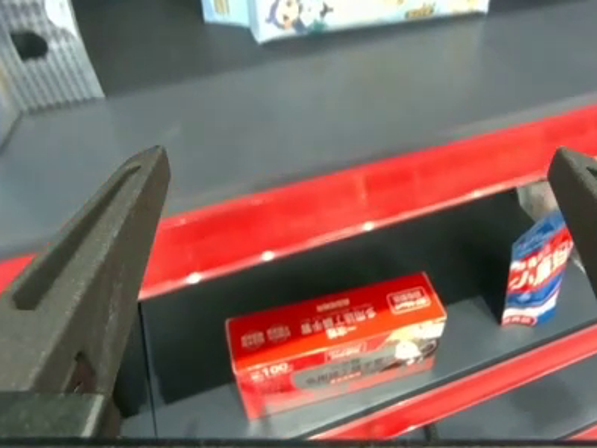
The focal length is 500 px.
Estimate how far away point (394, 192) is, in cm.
30.1
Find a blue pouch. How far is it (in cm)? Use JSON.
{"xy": [538, 274], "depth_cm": 61.9}
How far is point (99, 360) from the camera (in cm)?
8.8
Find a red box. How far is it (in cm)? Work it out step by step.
Pixel: (334, 339)
Endpoints: (232, 371), (445, 318)
Span in pixels = √((445 − 232)² + (371 − 318)²) = 219 px
Actual span ≈ 23.6 cm
Depth = focal length × actual span ÷ span in pixels = 500 × 23.6 ÷ 219 = 53.9 cm
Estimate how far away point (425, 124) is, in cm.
31.3
